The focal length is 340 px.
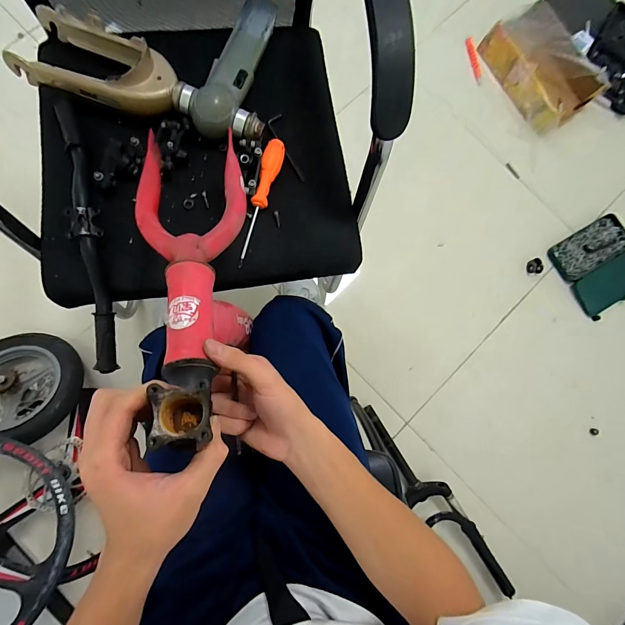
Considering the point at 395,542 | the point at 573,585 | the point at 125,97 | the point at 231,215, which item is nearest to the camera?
the point at 395,542

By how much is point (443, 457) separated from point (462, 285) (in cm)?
50.8

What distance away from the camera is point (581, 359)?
3.487 feet

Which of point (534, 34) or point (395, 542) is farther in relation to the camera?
point (534, 34)

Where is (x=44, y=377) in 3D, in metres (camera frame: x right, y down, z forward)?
(-0.663, 0.161, 0.798)

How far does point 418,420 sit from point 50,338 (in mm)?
1014

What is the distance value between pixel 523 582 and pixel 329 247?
1.218 metres

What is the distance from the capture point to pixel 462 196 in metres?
1.137

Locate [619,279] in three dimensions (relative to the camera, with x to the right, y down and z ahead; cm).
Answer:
(91.4, -9.5, 110.1)

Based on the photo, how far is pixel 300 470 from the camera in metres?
0.316

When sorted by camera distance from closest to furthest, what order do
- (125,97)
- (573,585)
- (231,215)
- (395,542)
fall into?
(395,542) < (231,215) < (125,97) < (573,585)

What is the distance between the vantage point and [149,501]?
216 millimetres

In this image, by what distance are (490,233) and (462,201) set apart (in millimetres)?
136

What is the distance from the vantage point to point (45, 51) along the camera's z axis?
21.65 inches

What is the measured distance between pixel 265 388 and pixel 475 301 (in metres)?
0.921

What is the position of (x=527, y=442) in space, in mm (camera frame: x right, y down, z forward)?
(639, 395, 1058)

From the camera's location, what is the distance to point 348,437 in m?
0.441

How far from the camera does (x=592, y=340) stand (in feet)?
3.530

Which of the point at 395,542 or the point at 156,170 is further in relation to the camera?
the point at 156,170

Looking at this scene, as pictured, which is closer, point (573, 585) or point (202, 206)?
point (202, 206)

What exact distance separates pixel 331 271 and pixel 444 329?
0.582 m

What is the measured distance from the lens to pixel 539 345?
106.9cm

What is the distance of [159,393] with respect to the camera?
22.5 centimetres
